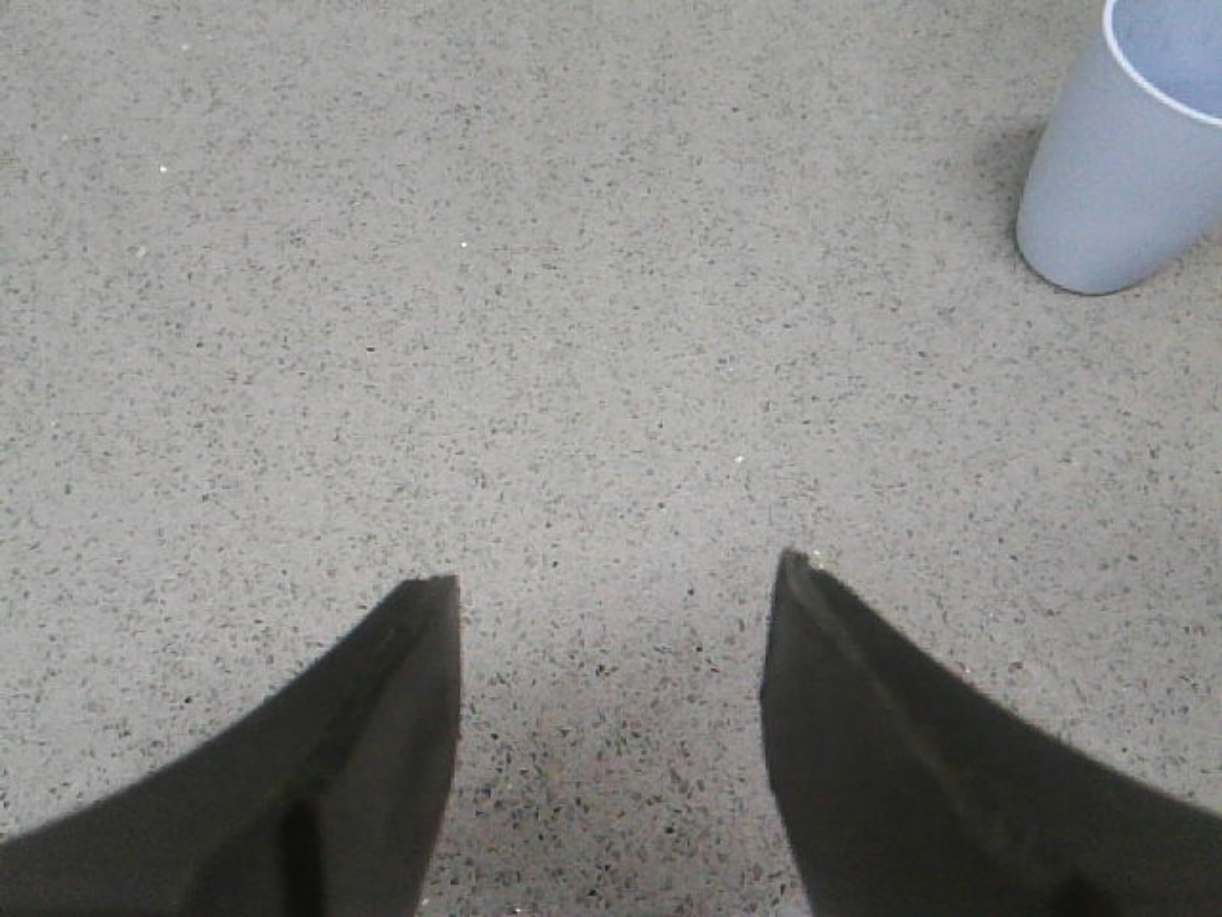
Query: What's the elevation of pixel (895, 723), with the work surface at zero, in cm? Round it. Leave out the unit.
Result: 23
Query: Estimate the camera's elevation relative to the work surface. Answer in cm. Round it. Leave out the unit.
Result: 31
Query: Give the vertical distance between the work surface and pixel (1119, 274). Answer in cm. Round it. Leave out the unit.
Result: 2
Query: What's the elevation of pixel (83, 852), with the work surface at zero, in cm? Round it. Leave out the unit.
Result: 24
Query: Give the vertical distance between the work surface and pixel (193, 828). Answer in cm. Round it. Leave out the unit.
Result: 24
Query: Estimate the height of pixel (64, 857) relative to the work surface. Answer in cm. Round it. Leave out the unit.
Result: 24
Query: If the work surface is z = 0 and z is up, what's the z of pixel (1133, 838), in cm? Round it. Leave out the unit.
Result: 24
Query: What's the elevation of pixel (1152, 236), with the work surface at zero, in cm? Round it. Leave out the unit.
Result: 5
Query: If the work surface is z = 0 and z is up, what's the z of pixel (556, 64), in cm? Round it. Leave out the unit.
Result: 0
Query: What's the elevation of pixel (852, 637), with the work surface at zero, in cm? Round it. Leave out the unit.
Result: 22
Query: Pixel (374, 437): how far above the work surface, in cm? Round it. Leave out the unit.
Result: 0
